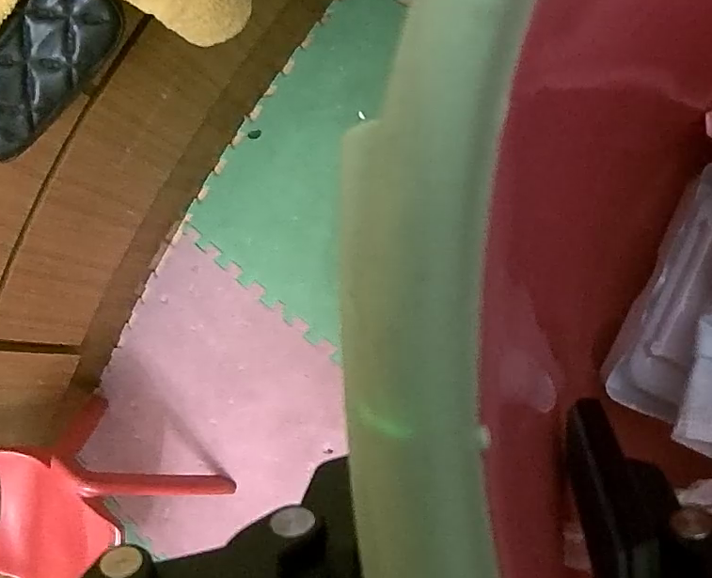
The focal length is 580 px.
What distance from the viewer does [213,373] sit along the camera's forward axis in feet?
3.428

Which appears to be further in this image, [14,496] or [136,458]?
[136,458]

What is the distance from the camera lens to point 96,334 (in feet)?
3.292

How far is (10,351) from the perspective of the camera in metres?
0.797

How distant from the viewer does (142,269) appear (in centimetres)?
102.7

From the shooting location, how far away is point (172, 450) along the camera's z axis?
1073 millimetres

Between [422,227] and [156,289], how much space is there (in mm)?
1101

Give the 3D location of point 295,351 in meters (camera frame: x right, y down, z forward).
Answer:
(-0.104, 0.106, 0.989)

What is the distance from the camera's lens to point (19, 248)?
2.324 ft

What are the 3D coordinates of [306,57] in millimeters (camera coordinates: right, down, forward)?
(-104, -417, 1014)

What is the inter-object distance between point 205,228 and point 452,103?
3.412ft

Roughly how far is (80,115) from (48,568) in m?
0.719

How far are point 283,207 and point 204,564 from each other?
37.35 inches

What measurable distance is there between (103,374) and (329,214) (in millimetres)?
591

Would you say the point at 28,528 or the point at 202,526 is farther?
the point at 202,526

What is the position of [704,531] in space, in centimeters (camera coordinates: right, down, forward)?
(4.9, 3.7, 6.9)

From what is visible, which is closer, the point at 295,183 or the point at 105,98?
the point at 105,98

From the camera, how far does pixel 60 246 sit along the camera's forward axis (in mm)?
789

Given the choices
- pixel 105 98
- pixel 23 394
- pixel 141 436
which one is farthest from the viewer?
pixel 141 436

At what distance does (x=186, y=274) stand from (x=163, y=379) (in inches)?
8.07

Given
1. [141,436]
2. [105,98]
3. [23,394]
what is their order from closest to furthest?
[105,98], [23,394], [141,436]

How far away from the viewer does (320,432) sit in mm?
968

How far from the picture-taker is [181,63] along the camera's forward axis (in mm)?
778
